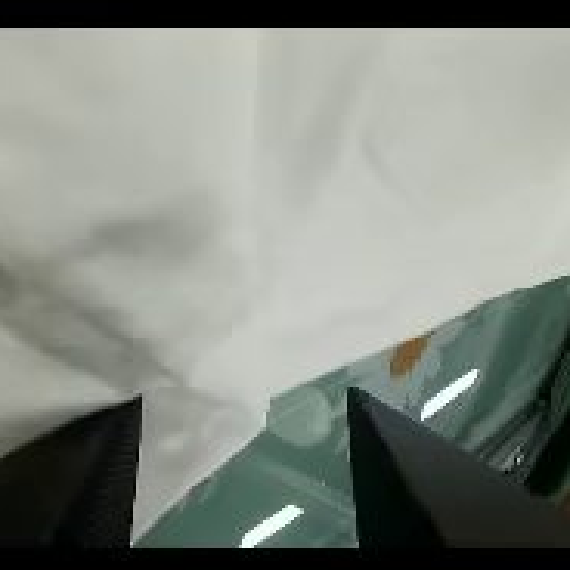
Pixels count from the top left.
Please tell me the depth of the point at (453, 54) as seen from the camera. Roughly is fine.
0.23 m
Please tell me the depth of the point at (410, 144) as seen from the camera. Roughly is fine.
0.24 m
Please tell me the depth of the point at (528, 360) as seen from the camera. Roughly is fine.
0.58 m
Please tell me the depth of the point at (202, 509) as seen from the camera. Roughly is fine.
0.24 m
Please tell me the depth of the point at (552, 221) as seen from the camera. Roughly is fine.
0.42 m
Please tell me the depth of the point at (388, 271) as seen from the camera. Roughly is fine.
0.27 m
